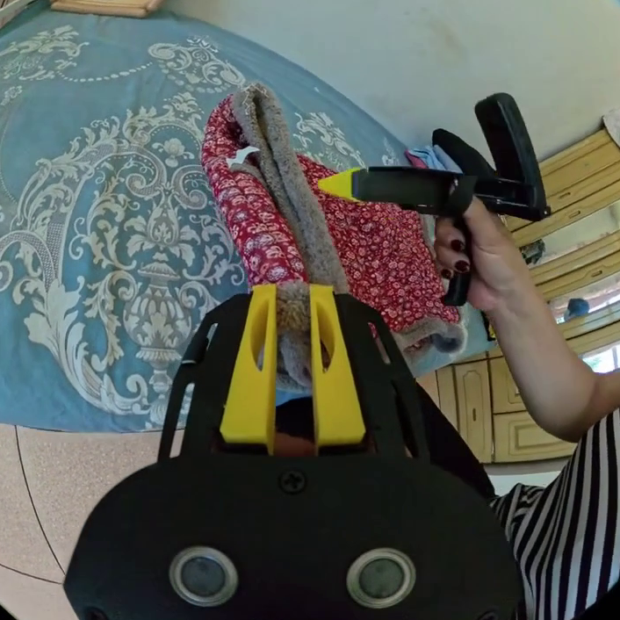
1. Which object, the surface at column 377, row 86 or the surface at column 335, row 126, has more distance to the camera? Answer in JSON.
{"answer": "surface at column 377, row 86"}
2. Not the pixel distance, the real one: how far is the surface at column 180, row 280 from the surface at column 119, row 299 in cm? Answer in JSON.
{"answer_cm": 7.0}
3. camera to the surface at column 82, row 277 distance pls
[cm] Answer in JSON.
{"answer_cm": 17.5}
